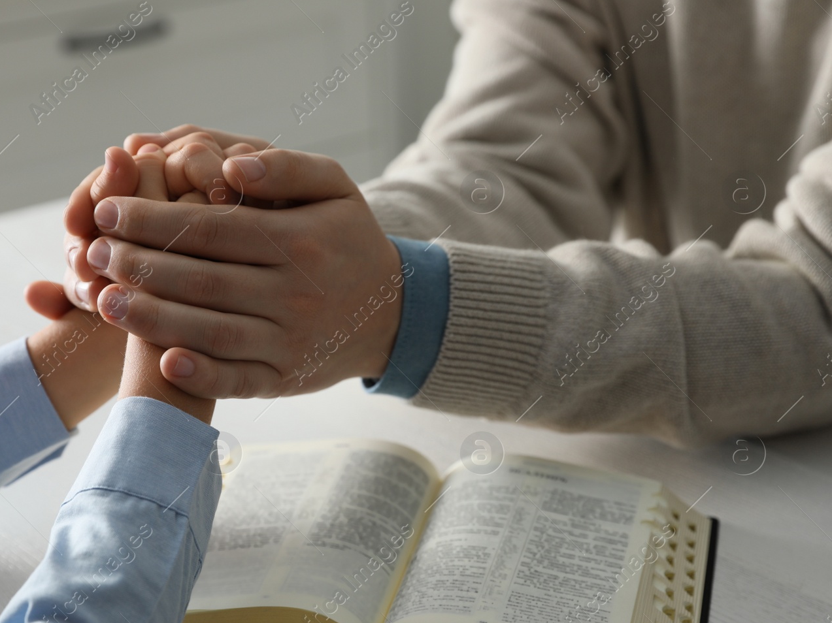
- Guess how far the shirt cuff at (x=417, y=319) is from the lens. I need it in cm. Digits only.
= 78.7
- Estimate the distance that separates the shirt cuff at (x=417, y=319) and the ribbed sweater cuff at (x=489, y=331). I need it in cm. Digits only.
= 3.9
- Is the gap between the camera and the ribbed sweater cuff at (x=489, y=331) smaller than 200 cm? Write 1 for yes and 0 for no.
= 1
